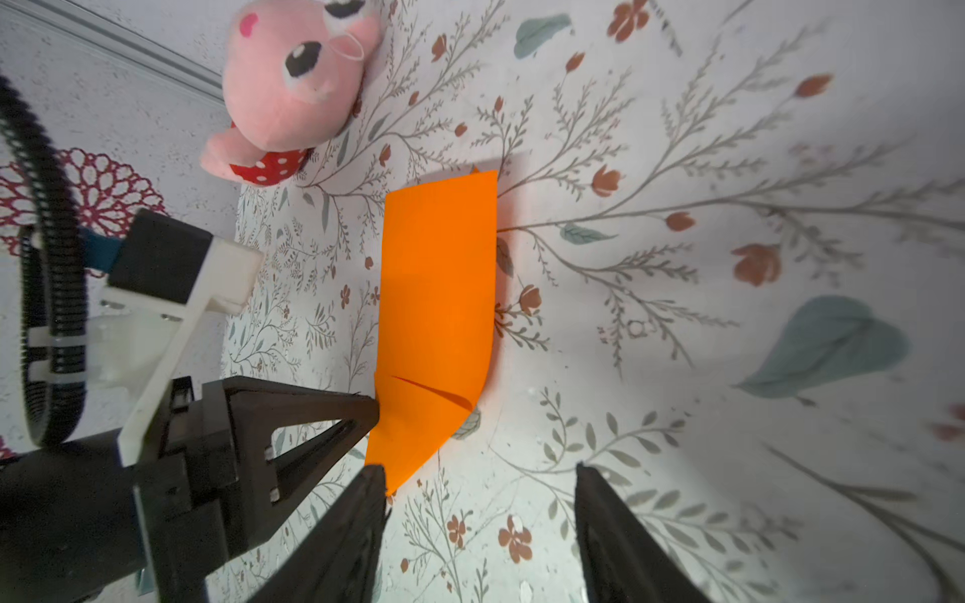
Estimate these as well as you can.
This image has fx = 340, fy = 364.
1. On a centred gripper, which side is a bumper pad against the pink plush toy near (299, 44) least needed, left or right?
right
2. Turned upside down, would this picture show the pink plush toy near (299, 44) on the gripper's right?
yes
